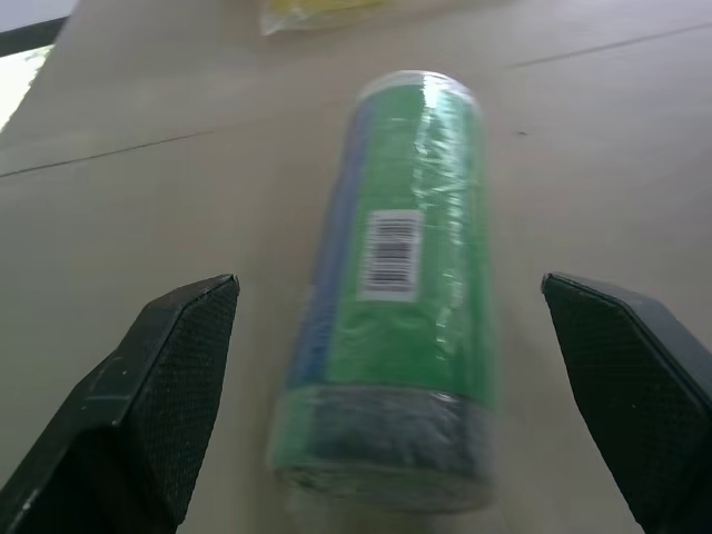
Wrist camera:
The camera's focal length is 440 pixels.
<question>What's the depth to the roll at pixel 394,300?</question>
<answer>Around 10.8 centimeters.</answer>
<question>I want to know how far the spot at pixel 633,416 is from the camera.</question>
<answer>That's 6.9 centimeters.</answer>
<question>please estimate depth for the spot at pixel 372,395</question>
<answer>9.5 centimeters.</answer>
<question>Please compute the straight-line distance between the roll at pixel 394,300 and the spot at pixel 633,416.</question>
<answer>approx 5.5 centimeters</answer>
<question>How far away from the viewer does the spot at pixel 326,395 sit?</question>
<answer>The depth is 9.8 centimeters.</answer>
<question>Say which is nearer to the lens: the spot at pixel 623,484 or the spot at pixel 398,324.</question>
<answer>The spot at pixel 623,484 sits closer.</answer>
